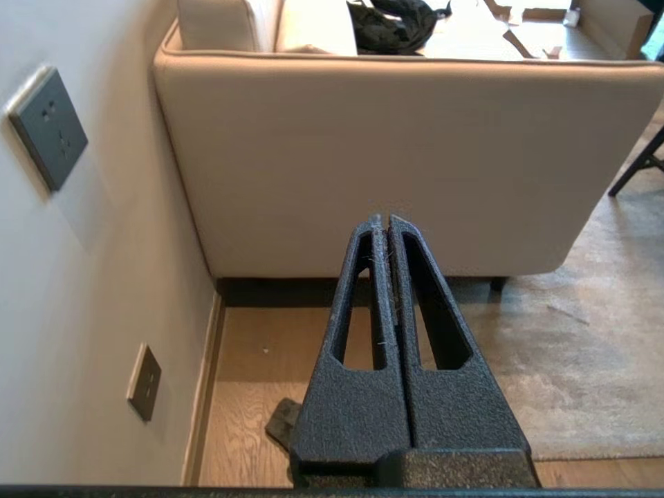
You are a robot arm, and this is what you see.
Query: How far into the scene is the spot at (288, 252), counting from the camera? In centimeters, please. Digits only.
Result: 100.2
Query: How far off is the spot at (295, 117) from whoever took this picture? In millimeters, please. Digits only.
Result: 751
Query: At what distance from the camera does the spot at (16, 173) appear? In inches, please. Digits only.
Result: 14.9
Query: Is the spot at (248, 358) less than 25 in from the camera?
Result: no
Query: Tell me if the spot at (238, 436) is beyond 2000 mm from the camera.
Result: no
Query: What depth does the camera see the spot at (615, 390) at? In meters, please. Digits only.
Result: 1.051
